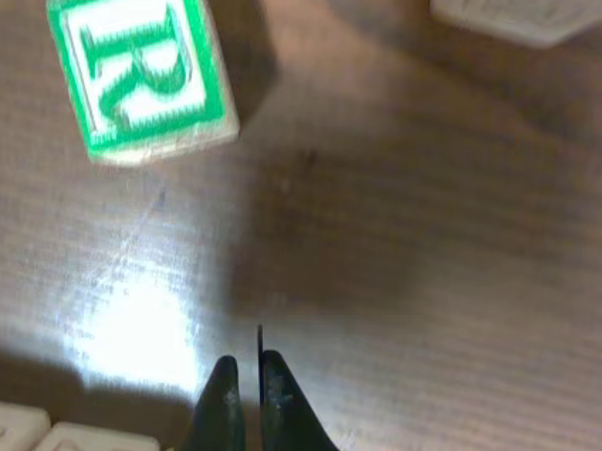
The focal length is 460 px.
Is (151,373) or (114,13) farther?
(151,373)

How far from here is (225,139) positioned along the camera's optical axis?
0.366 ft

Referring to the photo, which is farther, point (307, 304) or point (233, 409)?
point (307, 304)

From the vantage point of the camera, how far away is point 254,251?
11.6cm

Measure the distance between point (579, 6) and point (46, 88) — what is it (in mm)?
116

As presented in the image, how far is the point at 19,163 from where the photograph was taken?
0.109 meters

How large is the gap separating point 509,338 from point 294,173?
68 mm

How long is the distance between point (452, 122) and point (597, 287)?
54 mm

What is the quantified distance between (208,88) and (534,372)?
0.106m

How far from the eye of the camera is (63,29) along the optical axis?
0.078m

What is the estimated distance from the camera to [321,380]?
0.120m

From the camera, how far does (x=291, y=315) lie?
0.387 ft

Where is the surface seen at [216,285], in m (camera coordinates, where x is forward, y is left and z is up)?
(0.116, 0.022, -0.015)

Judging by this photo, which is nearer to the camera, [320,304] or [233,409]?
[233,409]

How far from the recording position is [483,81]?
11.5 centimetres

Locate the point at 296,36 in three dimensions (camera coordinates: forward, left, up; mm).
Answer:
(111, 1, 45)

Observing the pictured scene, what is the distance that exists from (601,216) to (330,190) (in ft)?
0.213

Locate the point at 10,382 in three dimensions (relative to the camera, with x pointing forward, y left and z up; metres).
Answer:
(0.115, 0.078, -0.043)

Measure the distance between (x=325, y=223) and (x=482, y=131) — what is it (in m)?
0.043

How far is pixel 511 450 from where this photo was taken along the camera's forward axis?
0.411ft

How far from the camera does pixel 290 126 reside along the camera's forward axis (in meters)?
0.113
